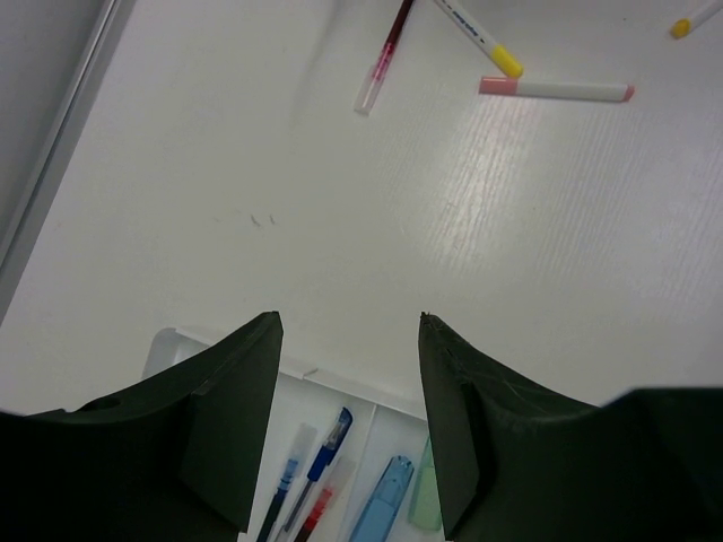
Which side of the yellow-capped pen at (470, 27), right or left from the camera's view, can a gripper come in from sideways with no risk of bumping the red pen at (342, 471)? right
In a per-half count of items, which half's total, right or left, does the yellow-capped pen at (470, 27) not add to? left
